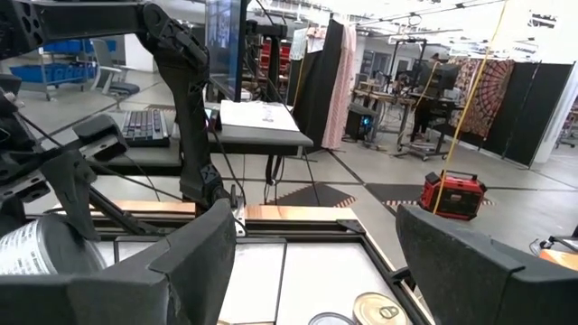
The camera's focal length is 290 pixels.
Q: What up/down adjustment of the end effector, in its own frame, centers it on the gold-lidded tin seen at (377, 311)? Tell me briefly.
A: The gripper should go 33.0 centimeters down.
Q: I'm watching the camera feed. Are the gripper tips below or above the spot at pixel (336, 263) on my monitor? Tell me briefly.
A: The gripper tips appear above the spot at pixel (336, 263) in the image.
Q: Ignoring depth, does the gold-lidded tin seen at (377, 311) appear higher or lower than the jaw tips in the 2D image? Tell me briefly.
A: The gold-lidded tin seen at (377, 311) is lower in the 2D image.
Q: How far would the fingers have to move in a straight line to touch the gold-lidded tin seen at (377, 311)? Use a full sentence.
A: The gold-lidded tin seen at (377, 311) sits 43.9 centimeters from the gripper's fingertips.
